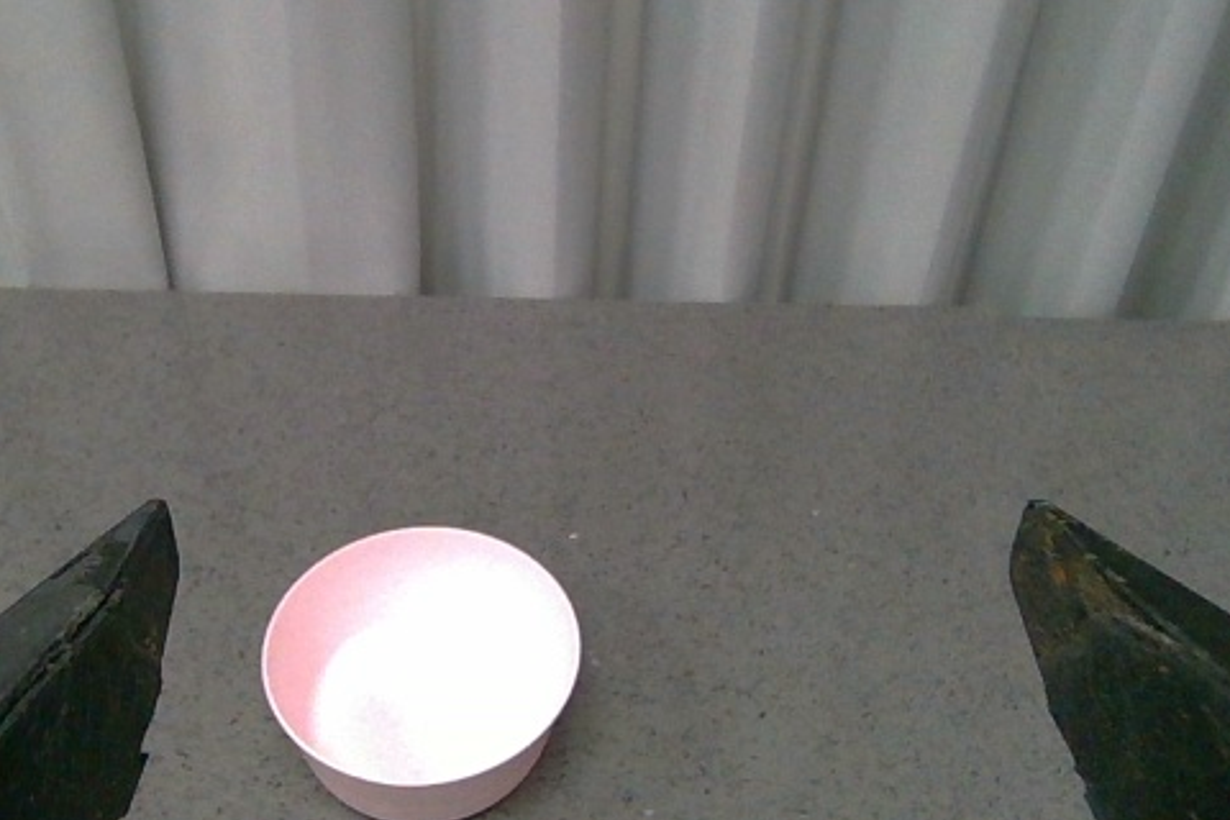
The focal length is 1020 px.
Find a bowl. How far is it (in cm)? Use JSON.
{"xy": [424, 649], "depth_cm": 43.9}
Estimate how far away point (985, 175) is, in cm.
69.0
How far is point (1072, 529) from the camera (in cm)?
9.3
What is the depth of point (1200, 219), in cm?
70.1
